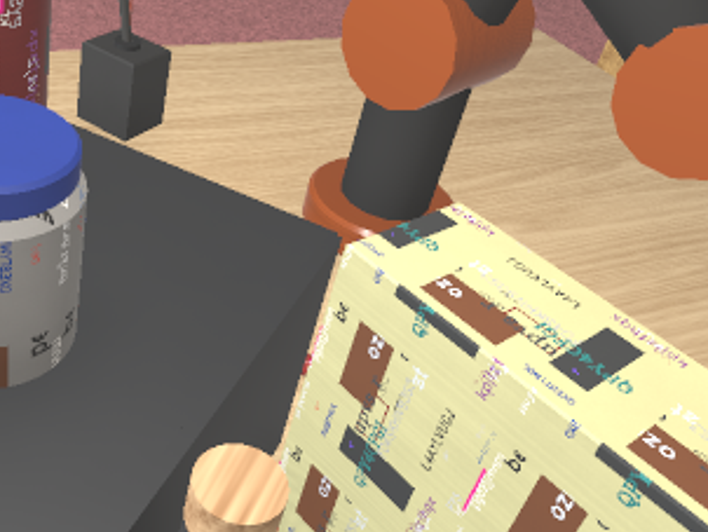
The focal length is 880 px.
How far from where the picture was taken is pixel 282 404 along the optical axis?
0.528 meters

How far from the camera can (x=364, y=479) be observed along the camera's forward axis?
28.8cm

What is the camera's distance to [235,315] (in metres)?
0.416

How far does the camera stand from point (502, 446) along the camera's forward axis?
0.244 metres

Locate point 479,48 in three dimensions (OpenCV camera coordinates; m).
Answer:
(0.091, -0.163, 0.674)

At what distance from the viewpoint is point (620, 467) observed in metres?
0.220

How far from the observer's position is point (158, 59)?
32.32 inches

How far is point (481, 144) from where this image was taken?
1018mm

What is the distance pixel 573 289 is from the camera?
0.273 m

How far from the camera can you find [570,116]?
1.138 meters
